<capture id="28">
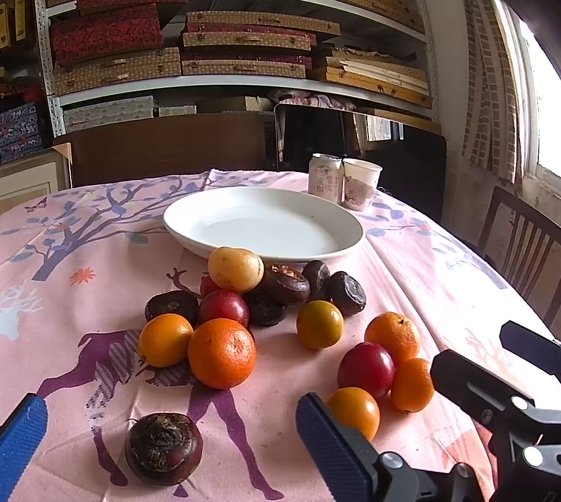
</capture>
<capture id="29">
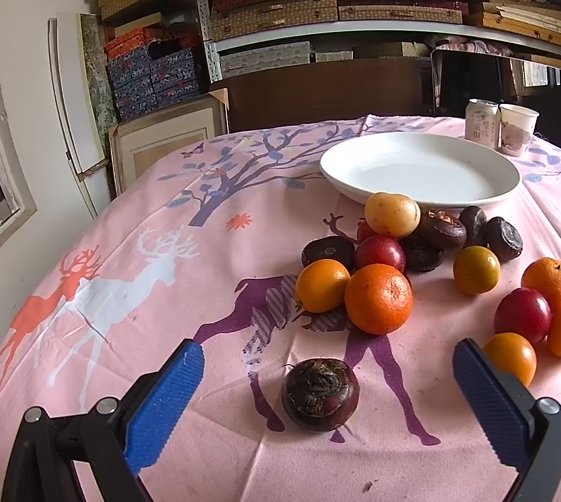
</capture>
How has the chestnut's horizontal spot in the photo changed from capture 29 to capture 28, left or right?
left
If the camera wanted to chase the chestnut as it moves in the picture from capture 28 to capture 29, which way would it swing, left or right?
right
